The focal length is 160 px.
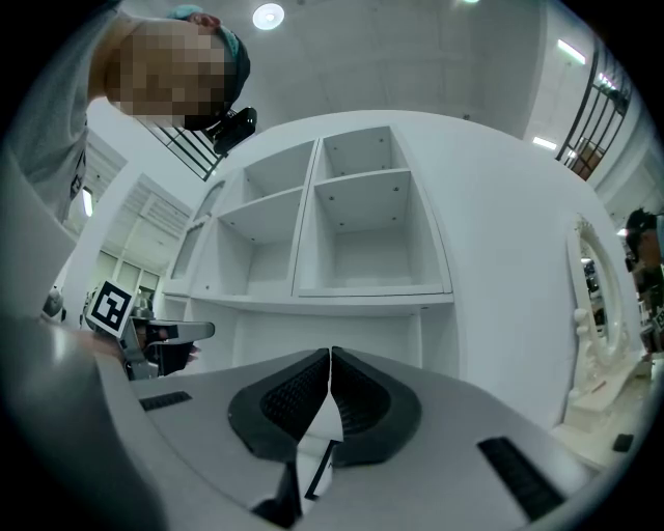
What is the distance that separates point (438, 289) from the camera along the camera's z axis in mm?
222

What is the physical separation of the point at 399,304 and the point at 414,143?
0.940 metres

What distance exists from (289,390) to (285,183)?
824mm

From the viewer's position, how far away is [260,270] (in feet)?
2.126

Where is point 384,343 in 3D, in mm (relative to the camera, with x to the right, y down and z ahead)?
(158, 230, 431)

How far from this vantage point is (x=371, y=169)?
601mm

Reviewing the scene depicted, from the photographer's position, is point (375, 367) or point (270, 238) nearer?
point (375, 367)

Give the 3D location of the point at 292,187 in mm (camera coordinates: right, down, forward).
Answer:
(-199, -403, 721)

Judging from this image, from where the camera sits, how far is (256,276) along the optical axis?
644mm

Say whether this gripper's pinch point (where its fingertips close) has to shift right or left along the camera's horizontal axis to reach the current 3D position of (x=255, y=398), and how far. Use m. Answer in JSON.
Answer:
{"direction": "left", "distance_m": 0.021}

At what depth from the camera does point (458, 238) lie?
1.515 ft

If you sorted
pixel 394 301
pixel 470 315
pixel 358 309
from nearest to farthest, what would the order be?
pixel 394 301 → pixel 358 309 → pixel 470 315

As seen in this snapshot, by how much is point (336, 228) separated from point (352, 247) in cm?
9.1

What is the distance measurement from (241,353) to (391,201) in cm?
79.1

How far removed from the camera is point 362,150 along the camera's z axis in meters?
0.531

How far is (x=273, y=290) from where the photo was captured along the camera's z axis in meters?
0.592

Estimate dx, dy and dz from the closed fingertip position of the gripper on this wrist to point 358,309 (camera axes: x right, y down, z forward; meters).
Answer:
(0.060, 0.031, 0.198)

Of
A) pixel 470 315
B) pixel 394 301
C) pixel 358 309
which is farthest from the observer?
pixel 470 315

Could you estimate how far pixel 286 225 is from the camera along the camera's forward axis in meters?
0.565

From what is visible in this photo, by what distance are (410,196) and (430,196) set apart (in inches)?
3.67

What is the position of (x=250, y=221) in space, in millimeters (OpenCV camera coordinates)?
(-310, -177, 547)

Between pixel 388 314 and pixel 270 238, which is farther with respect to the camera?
pixel 270 238

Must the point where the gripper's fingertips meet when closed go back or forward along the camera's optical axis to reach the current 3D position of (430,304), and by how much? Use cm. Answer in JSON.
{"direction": "forward", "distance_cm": 11.9}

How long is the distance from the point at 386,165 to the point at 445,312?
0.612 m

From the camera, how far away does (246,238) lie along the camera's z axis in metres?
0.651

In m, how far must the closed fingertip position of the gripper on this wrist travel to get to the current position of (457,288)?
0.235

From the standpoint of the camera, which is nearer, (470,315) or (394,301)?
(394,301)
